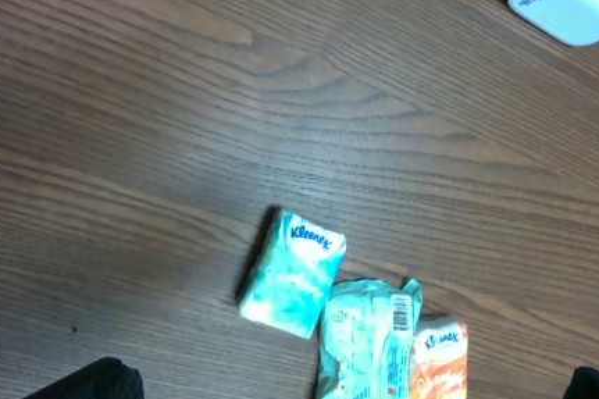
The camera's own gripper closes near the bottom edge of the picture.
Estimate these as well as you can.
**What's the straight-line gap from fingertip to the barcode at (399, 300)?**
0.239 m

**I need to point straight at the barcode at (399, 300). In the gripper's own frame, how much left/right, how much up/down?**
0.038 m to the right, 0.122 m down

